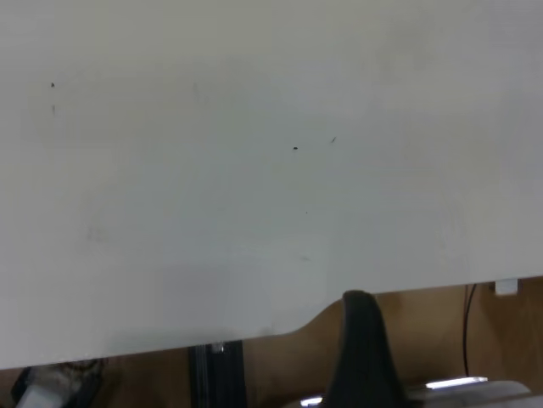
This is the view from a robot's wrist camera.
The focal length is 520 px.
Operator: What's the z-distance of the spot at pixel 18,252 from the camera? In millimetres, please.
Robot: Approximately 415 millimetres.
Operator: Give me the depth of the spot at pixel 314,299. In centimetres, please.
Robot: Approximately 44.1 centimetres.
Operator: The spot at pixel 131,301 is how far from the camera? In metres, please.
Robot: I'd estimate 0.421 metres.
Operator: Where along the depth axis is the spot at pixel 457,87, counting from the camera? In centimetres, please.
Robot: Its depth is about 49.1 centimetres.
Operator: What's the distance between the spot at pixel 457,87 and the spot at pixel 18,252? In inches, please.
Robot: Estimated: 16.1 inches.
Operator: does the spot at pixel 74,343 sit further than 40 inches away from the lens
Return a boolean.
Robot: False
